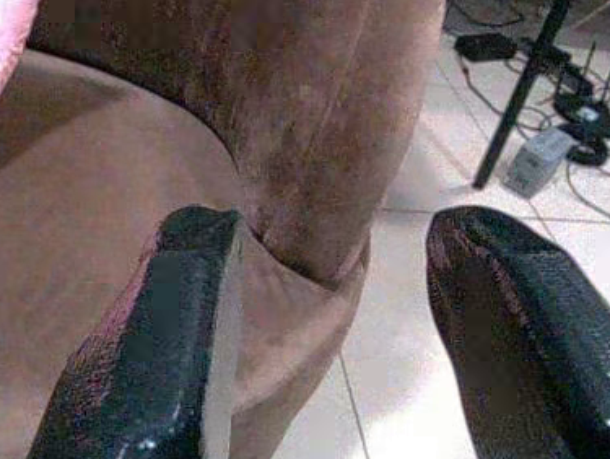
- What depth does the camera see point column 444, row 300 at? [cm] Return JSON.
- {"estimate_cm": 10.0}
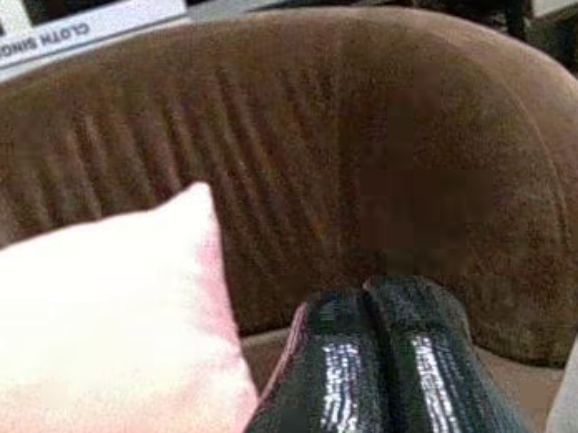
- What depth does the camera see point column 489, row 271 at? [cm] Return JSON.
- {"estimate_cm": 62.5}
